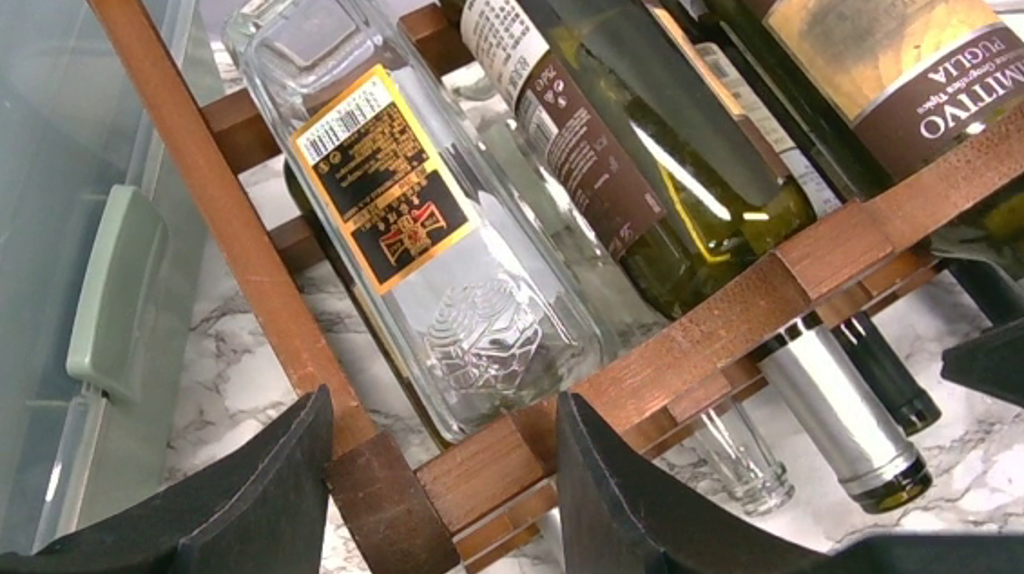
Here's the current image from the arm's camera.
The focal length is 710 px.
Measured from the camera, the wine bottle @ (464, 288) is 24.0 cm away.
The breadth of the tan label @ (372, 165) is about 4.5 cm.
